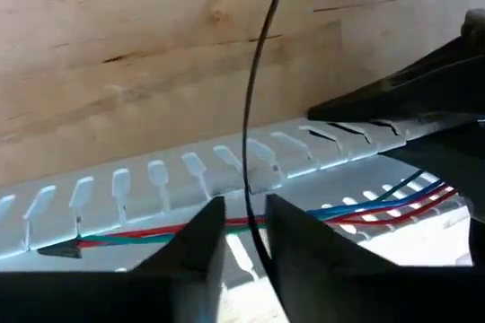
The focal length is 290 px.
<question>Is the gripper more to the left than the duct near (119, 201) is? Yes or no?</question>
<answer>no</answer>
